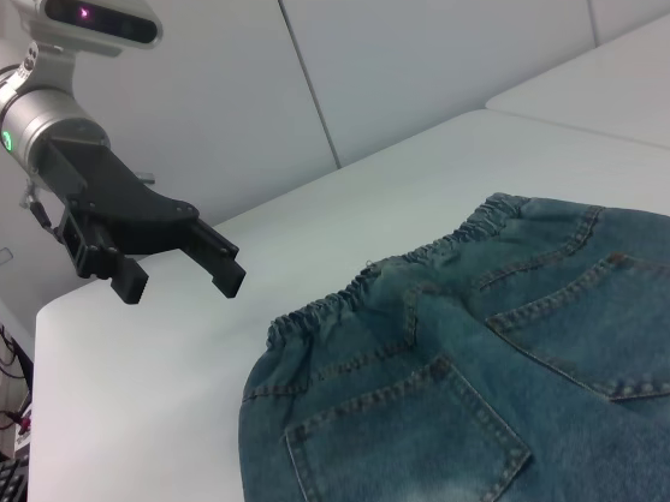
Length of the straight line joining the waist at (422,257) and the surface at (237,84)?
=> 38.8 cm
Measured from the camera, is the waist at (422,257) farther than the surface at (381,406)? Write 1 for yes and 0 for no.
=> 1
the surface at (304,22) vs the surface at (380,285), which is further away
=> the surface at (304,22)
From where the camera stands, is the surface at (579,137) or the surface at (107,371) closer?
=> the surface at (107,371)
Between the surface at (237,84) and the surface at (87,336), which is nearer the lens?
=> the surface at (87,336)
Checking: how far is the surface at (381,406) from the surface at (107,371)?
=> 31.3 cm
